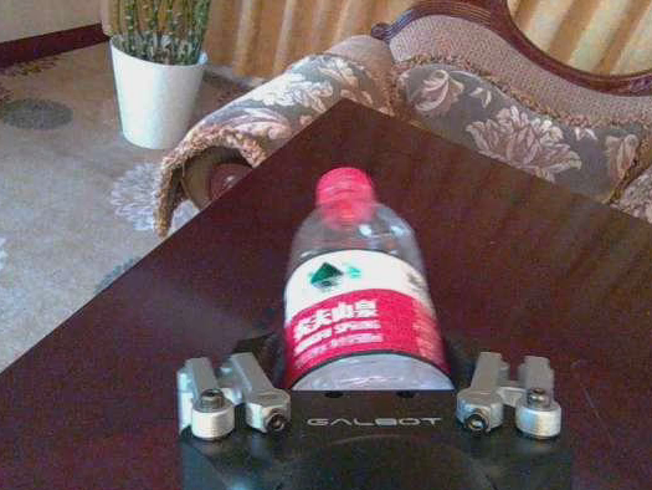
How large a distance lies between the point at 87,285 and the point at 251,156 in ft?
2.270

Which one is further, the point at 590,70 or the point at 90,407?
the point at 590,70

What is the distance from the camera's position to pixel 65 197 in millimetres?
1508

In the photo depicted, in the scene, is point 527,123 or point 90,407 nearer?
point 90,407

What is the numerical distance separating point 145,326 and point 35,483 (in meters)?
0.082

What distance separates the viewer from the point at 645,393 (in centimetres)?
27.7

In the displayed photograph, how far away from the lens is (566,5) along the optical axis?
1.764 metres

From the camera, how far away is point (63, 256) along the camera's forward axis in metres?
1.326

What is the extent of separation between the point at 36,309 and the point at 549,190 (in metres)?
1.182

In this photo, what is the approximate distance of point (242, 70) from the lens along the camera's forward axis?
232.8cm

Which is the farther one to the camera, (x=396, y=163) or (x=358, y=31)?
(x=358, y=31)

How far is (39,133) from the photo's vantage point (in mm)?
1729

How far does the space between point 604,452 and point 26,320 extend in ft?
4.076

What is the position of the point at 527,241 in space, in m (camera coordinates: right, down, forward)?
(0.155, -0.002, 0.372)

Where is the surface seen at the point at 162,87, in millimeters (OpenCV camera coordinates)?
(-564, -542, 1677)

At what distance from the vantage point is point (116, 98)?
2.045m

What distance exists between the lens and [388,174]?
406mm
